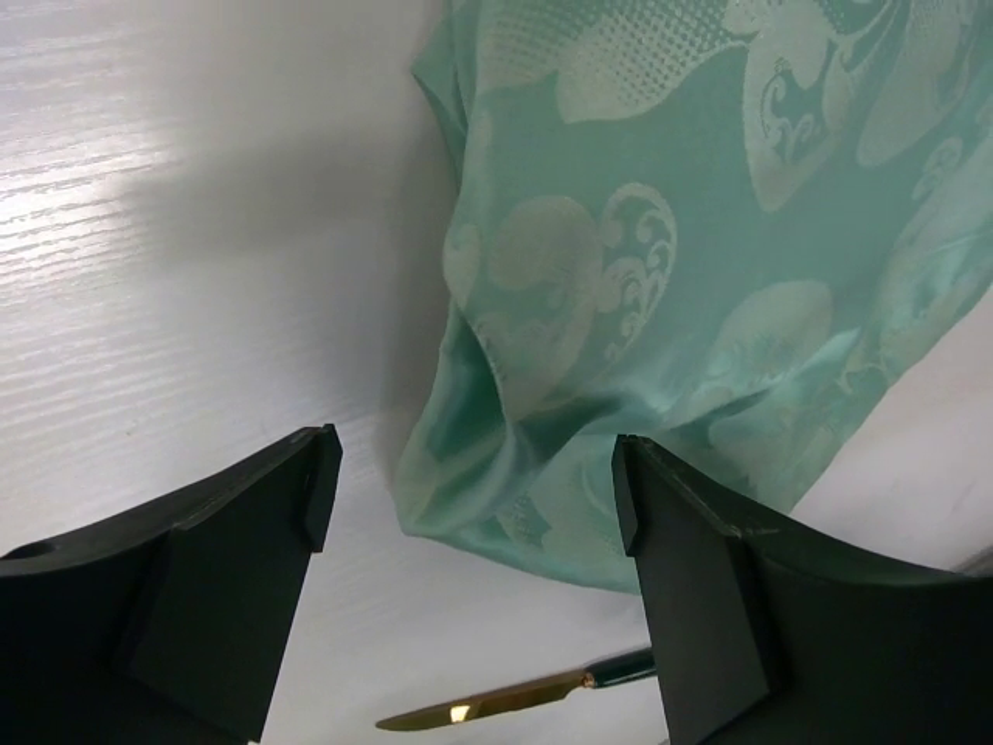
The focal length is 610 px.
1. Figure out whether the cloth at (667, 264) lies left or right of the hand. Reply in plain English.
Right, no doubt.
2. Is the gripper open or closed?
The gripper is open.
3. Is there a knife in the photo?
Yes, there is a knife near the bottom of the photo.
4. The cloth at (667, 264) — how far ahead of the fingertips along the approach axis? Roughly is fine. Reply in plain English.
About 36 millimetres, forward only.
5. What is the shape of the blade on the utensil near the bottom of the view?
It is long and narrow with a rounded tip.
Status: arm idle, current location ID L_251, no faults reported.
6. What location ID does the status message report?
The reported location ID is L_251.
